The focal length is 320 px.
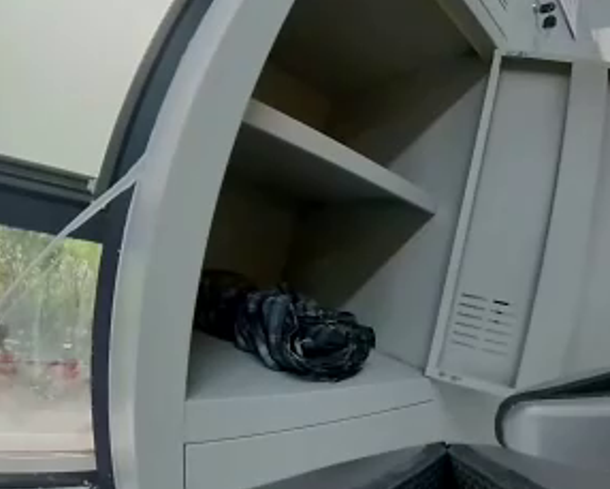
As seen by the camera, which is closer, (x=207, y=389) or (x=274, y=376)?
(x=207, y=389)

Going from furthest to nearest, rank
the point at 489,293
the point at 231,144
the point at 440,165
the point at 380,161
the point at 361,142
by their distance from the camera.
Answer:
the point at 361,142 → the point at 380,161 → the point at 440,165 → the point at 489,293 → the point at 231,144

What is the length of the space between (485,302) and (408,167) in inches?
9.19

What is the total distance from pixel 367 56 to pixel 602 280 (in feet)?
1.56

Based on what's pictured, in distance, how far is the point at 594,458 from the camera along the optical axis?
6.6cm

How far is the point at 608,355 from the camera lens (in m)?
0.21

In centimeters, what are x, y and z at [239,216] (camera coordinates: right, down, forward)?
(-12.2, -5.2, 64.6)

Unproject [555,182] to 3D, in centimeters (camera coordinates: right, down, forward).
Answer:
(26.0, -7.9, 27.6)

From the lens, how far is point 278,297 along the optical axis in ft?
1.02

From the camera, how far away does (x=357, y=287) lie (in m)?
0.48

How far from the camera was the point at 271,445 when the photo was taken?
8.86 inches

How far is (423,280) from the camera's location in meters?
0.38

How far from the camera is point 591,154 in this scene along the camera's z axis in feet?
0.83

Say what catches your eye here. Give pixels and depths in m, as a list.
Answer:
- folded black umbrella [284, 327]: 0.283 m

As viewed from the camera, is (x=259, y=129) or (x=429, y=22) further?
(x=429, y=22)

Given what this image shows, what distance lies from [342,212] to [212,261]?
0.25 m

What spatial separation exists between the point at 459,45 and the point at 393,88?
6.45 inches

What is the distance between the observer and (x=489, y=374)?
287mm
